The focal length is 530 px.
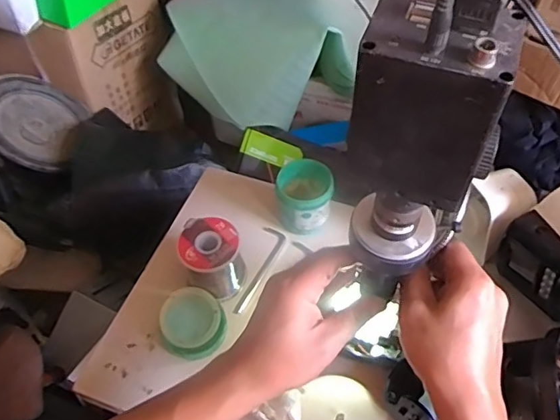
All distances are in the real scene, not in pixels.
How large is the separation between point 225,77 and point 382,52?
0.76 metres

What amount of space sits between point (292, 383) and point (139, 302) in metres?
0.24

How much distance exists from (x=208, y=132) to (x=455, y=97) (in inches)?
44.52

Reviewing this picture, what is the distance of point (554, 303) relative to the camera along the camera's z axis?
1.560ft

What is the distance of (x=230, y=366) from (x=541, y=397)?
0.23 metres

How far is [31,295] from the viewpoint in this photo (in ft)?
3.27

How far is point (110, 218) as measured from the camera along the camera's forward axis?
0.91 meters

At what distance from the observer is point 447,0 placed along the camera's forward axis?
7.61 inches

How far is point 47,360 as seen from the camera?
2.777ft

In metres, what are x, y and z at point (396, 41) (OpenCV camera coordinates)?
(0.050, -0.071, 0.220)

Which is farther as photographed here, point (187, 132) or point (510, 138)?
point (187, 132)

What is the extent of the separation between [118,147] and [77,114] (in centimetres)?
19.1

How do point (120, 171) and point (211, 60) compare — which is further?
point (211, 60)

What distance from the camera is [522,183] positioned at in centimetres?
52.3

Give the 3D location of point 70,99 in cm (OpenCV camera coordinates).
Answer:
(-40.0, -21.1, 102.2)

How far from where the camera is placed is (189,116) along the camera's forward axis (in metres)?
1.29

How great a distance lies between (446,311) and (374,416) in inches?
7.23

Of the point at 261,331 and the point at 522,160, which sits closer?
the point at 261,331

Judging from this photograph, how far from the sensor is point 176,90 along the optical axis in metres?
1.23

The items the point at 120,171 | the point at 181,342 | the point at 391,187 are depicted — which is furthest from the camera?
the point at 120,171

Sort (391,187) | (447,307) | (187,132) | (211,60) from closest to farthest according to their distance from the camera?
(391,187) → (447,307) → (211,60) → (187,132)

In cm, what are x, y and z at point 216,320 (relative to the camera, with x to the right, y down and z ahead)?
(-6.4, 11.1, 53.9)

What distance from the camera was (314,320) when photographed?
39.6 centimetres
